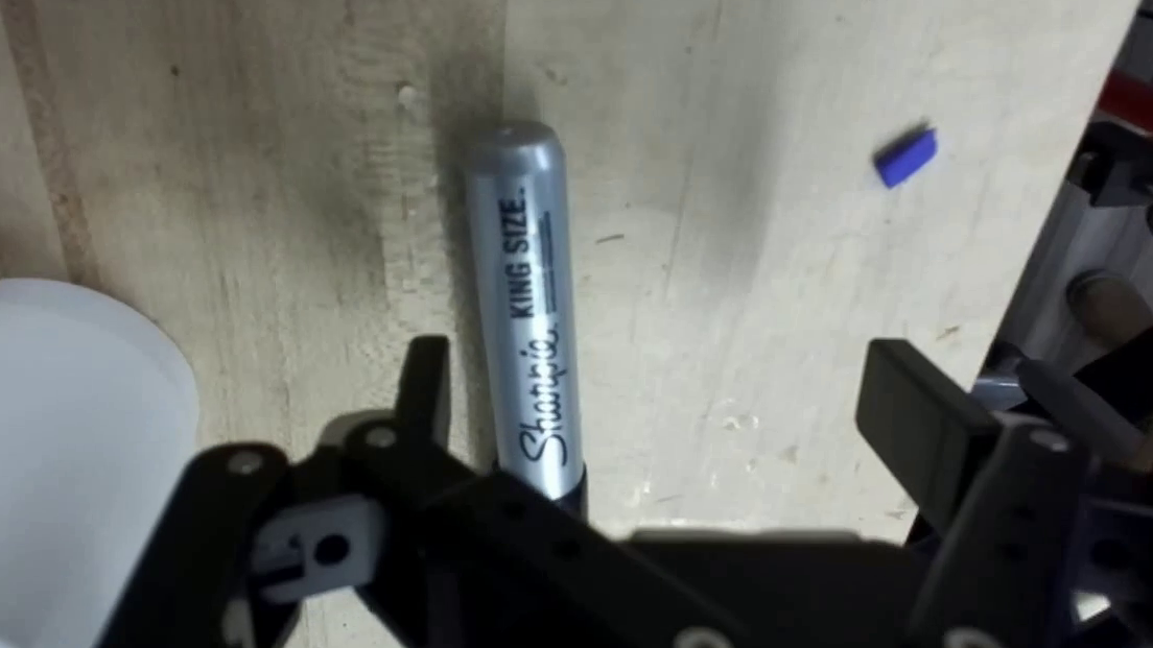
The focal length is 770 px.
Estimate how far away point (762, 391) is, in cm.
20.6
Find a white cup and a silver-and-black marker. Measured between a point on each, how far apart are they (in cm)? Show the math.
White cup: at (20, 432), depth ≈ 12.9 cm
Silver-and-black marker: at (525, 315), depth ≈ 16.2 cm
Gap across the image ≈ 8.8 cm
Depth gap = 16.2 - 12.9 = 3.3 cm
Total distance = √(gap across the image² + depth gap²) = √(8.8² + 3.3²) = 9.4 cm
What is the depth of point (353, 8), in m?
0.147
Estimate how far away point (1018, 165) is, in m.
0.181
